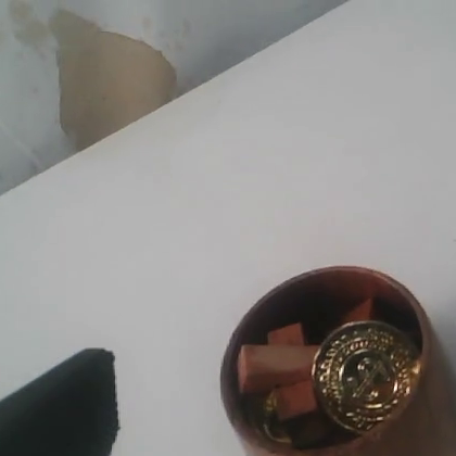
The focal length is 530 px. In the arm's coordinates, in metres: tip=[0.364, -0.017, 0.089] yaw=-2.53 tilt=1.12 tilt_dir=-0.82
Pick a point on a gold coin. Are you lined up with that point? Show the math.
Gold coin: at (366, 375)
Going straight down, the gripper lands at: (344, 430)
Gap right in the image ≈ 0.006 m
Gap up in the image ≈ 0.018 m
Image right, in the arm's axes = (cos(yaw), sin(yaw)) = (cos(-2.53), sin(-2.53)) = (-0.819, -0.574)
Image up, in the arm's axes = (-sin(yaw), cos(yaw)) = (0.574, -0.819)
Move = gap right × image right + gap up × image up = 0.006 × (-0.819, -0.574) + 0.018 × (0.574, -0.819) = (0.005, -0.018) m
New position = tip + move = (0.364, -0.017) + (0.005, -0.018) = (0.369, -0.035) m
Distance to move = √(0.005² + (-0.018)²) = 0.019 m
Lined up (within 0.02 m)? 0.019 < 0.02, so yes
